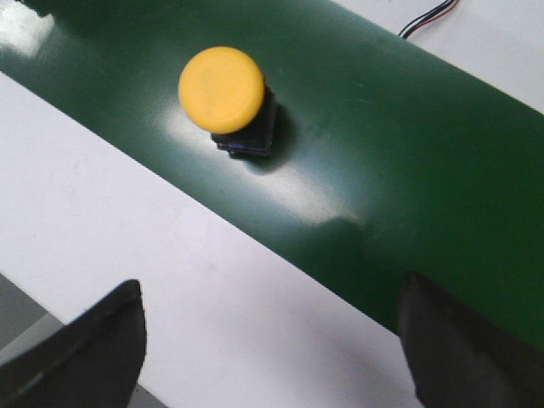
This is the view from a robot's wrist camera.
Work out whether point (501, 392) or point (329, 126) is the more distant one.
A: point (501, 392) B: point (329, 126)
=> B
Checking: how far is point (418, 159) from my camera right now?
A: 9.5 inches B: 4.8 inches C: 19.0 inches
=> A
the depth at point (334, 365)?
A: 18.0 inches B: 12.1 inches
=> B
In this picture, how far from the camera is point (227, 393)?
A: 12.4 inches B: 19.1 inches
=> A
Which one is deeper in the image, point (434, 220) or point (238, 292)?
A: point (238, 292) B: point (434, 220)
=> A
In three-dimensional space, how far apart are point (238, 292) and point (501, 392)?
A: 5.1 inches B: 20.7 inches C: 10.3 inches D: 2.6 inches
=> C
